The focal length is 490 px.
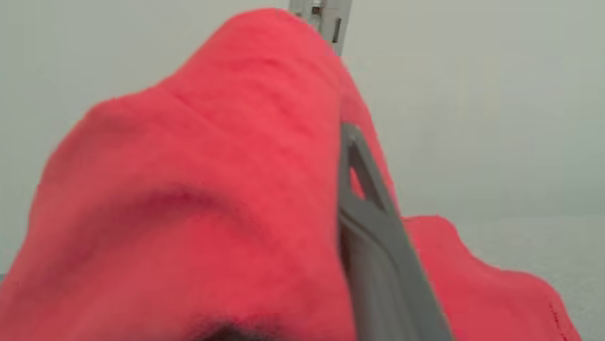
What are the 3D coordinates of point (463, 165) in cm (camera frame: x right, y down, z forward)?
(25.2, -0.8, 77.3)

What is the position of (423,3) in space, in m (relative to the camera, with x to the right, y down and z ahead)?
(0.163, -0.222, 0.632)

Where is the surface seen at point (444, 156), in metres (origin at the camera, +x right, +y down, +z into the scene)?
(0.218, -0.022, 0.758)

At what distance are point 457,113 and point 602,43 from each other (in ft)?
0.798

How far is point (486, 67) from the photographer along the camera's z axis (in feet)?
2.284

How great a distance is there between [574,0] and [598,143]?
0.841 ft

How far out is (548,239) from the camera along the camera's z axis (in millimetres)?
485

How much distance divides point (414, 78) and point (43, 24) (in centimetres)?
48.2

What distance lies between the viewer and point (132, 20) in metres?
0.576

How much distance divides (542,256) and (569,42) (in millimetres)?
396

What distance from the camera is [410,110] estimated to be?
71.1 centimetres

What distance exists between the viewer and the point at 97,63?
594mm

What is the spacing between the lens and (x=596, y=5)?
2.215 feet

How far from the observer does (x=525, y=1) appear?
0.654 m

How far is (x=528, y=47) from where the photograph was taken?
691 millimetres

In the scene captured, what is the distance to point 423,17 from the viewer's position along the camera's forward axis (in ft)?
2.107
